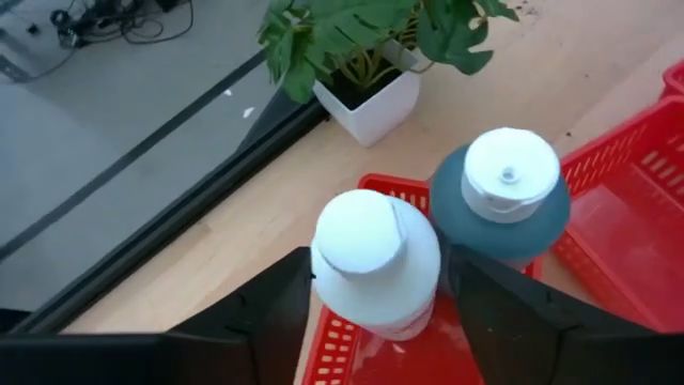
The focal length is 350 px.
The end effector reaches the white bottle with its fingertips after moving 1 mm left, 6 mm up and 5 mm back.
